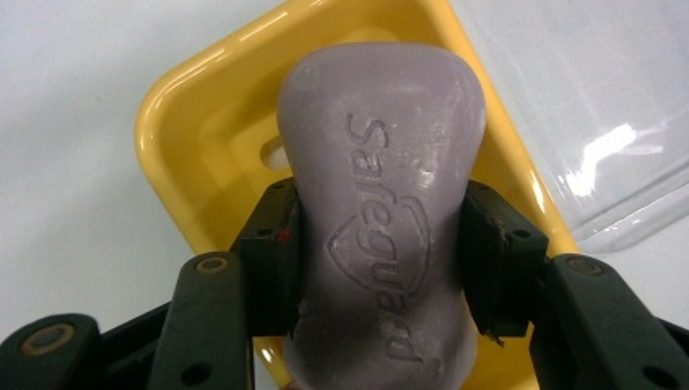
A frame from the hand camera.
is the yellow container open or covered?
open on top

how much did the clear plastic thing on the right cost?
can't tell from the photo

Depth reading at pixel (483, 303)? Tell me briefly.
Around 76 mm.

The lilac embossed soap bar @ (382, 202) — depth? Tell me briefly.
72 mm.

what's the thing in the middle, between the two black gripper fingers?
a bar of soap

